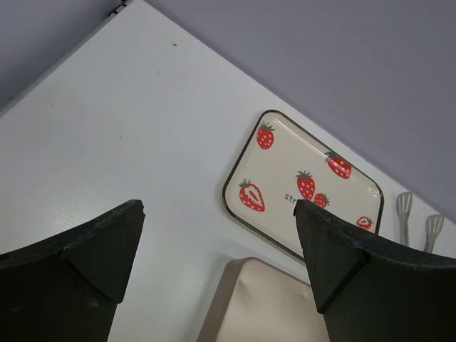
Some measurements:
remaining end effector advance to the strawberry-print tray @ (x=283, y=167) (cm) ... 29.3
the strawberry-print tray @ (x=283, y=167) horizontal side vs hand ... right
